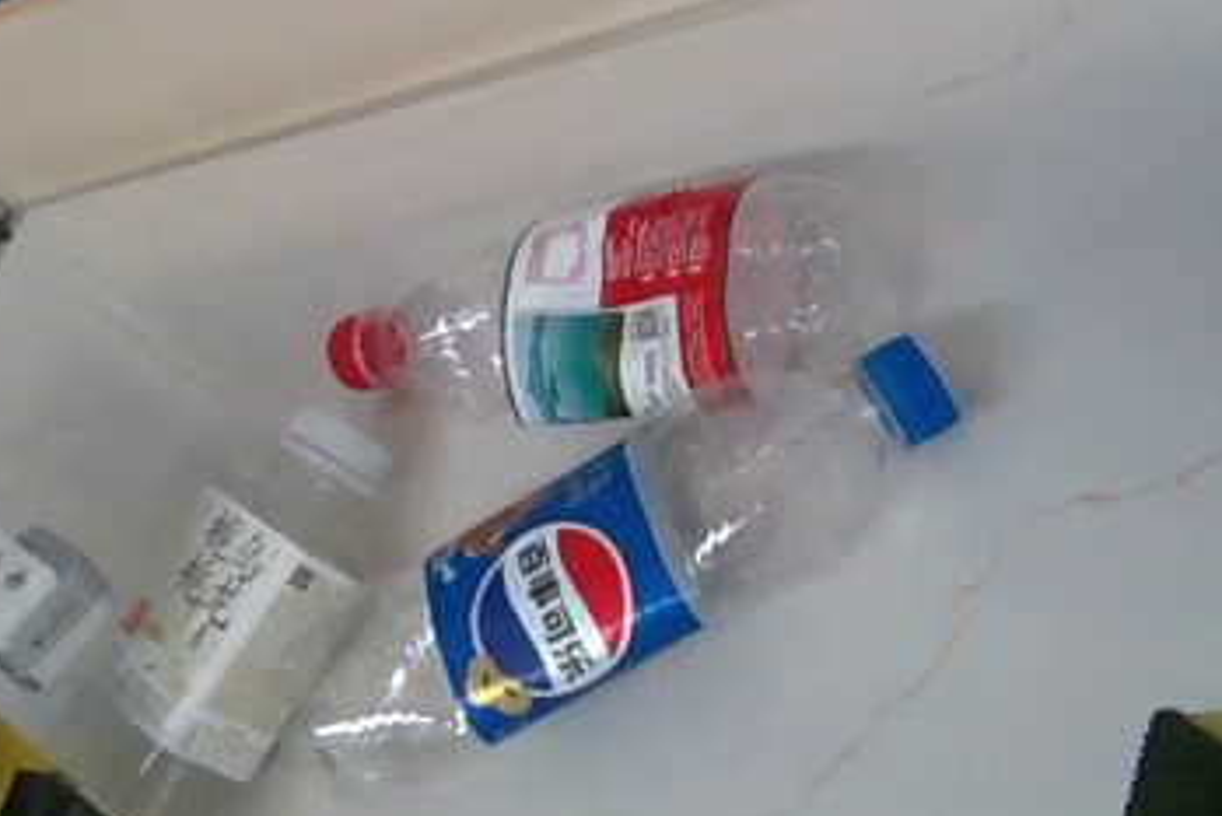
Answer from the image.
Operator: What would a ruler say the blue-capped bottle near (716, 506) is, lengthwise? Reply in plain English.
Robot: Judging from the image, the blue-capped bottle near (716, 506) is about 229 millimetres long.
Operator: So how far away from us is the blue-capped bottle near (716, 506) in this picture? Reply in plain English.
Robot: The distance from the camera to the blue-capped bottle near (716, 506) is 404 millimetres.
